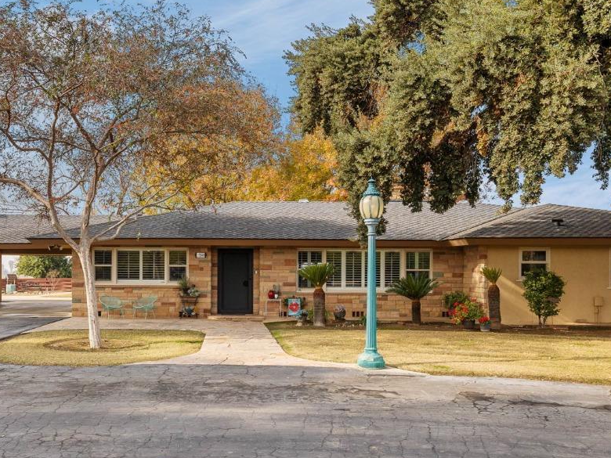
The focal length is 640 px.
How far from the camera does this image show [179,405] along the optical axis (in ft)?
23.6

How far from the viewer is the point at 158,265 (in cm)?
2049

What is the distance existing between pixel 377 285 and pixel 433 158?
5806mm

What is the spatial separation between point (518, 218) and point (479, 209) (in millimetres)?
2936

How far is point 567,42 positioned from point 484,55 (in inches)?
60.8

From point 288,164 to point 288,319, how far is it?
49.2 ft

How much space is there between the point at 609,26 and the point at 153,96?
8.98 meters

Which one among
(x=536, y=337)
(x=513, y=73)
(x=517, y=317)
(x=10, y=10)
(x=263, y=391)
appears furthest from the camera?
(x=517, y=317)

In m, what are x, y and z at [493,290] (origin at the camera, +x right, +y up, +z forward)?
(5.21, -1.76, 18.66)

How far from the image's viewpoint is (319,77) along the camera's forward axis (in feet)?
61.2

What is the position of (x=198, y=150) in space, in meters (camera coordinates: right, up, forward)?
(-2.33, 1.67, 13.62)

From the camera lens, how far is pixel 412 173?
55.5 ft

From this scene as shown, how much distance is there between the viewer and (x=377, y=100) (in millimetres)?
19694

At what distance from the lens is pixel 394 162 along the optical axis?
15824 mm

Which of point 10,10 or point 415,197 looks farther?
point 415,197

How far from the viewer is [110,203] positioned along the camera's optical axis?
1464cm

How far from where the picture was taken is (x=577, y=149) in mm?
14007

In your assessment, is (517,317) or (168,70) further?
(517,317)

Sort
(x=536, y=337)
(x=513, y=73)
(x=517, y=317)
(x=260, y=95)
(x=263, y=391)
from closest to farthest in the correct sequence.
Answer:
(x=263, y=391), (x=513, y=73), (x=536, y=337), (x=517, y=317), (x=260, y=95)

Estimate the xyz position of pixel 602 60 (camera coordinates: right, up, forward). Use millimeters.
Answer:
(6009, 3417, 14133)

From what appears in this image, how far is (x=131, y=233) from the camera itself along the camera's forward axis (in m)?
20.0

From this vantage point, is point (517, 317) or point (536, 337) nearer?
point (536, 337)

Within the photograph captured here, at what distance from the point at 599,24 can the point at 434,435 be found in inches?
408
